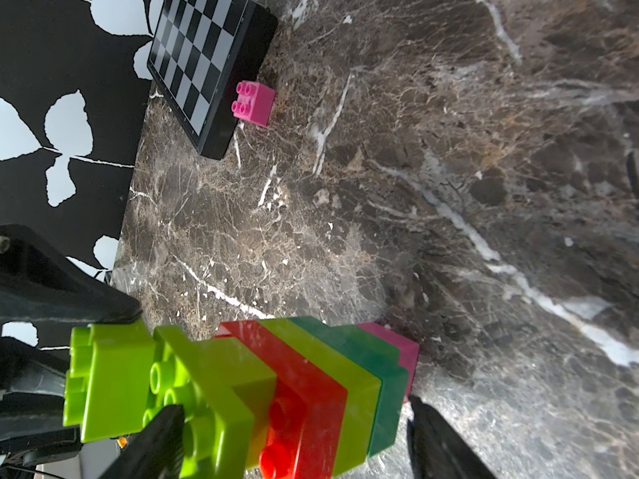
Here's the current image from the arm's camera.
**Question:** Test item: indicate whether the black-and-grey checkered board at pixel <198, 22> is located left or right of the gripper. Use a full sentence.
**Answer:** In this image, the black-and-grey checkered board at pixel <198, 22> sits on the gripper's left.

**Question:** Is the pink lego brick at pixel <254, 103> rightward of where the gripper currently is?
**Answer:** Nope.

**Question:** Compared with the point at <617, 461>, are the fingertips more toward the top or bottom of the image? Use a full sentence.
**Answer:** The fingertips are nearer the top of the image than the point at <617, 461>.

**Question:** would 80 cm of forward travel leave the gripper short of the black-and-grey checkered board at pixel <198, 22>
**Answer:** Nope.

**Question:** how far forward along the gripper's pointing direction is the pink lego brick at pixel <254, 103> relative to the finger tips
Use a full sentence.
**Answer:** Moving straight along its axis, the tool tip reaches the level of the pink lego brick at pixel <254, 103> after 24.4 cm.

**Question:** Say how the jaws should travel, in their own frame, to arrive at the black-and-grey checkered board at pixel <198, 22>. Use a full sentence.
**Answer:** Move 11.3 cm to the left, 11.8 cm up and 37.2 cm forward.

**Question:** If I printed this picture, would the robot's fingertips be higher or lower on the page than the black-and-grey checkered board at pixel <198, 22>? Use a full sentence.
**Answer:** The robot's fingertips are lower in the picture.

